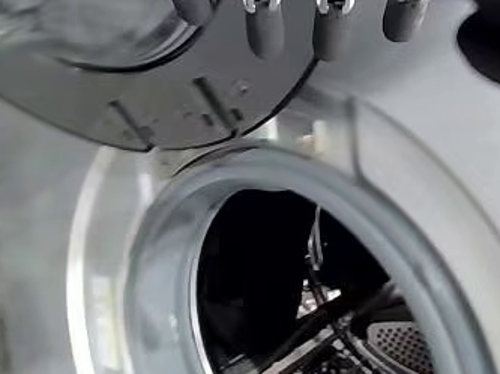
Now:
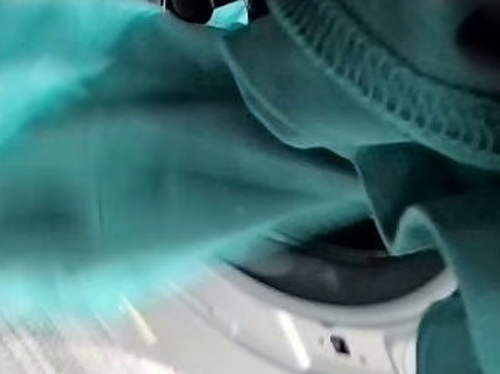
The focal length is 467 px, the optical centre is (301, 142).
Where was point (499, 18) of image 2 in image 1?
on the gripper
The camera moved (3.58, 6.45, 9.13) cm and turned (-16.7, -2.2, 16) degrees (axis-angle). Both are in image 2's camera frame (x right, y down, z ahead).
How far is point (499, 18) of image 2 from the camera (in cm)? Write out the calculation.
Same point in image 1: it moves with the camera, so can't triangulate
Estimated depth ≈ 6.7 cm
